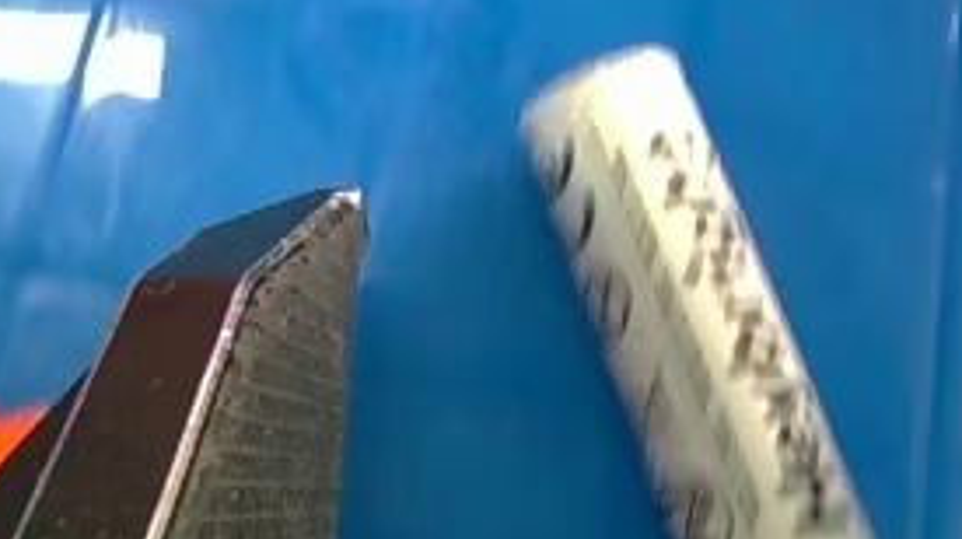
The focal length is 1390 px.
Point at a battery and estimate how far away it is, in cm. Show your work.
Pixel: (736, 442)
Endpoints: (631, 409), (793, 345)
Apparent span = √((793 - 631)² + (409 - 345)²) = 174 px
True span ≈ 1.4 cm
Depth = focal length × true span / apparent span = 1390 × 1.4 / 174 = 11.2 cm
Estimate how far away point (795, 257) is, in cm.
12.0
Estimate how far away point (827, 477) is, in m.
0.10
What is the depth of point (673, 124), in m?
0.11
